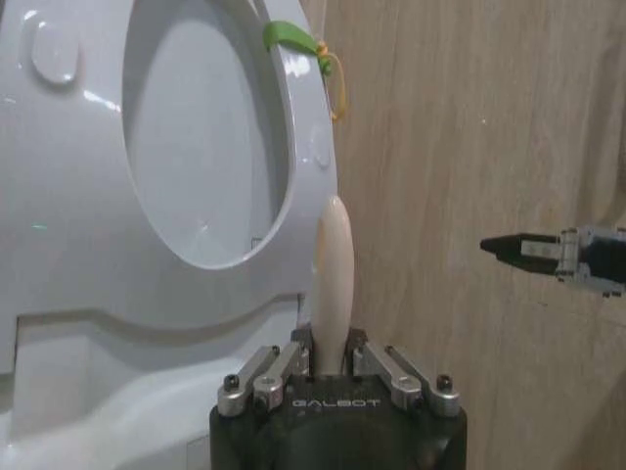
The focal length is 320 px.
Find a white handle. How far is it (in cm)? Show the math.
Location: (331, 284)
Edge pixels: (313, 284), (353, 287)
Span in the image = √((353 - 313)² + (287 - 284)²) = 40 px
Real span ≈ 2.2 cm
Depth = focal length · real span / span in the image = 320 · 2.2 / 40 = 17.6 cm
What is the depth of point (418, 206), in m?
0.724
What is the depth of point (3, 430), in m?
0.275
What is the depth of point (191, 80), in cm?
39.8
